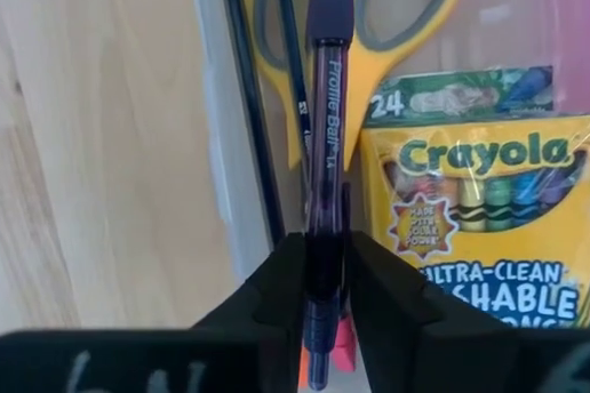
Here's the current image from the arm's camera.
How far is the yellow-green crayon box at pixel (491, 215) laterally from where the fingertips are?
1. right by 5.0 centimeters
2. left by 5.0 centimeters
1. right by 5.0 centimeters
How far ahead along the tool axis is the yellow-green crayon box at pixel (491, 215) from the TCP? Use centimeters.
0.9 centimeters
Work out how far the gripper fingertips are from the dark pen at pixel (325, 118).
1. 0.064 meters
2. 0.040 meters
2. 0.040 meters
